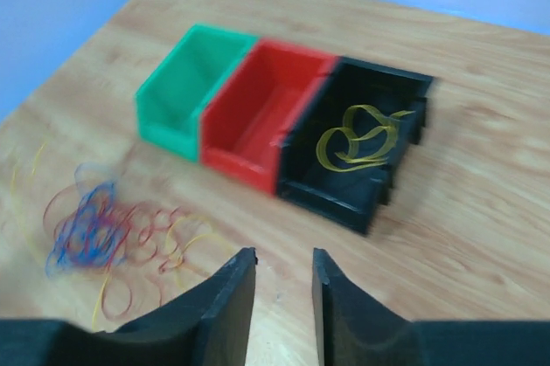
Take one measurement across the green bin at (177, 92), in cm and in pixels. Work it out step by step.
Actual size ≈ 18.3 cm
Edges: (157, 145), (215, 28)
Apparent size = sqrt((215 - 157)^2 + (145 - 28)^2) = 131 px
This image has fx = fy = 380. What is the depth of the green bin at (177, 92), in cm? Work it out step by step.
Distance = focal length * actual size / apparent size = 380 * 18.3 / 131 = 53.1 cm
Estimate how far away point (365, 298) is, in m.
0.093
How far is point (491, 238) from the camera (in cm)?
38.4
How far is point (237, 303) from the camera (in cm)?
10.0
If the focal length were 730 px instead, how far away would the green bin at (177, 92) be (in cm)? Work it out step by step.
Distance = focal length * actual size / apparent size = 730 * 18.3 / 131 = 102.0 cm
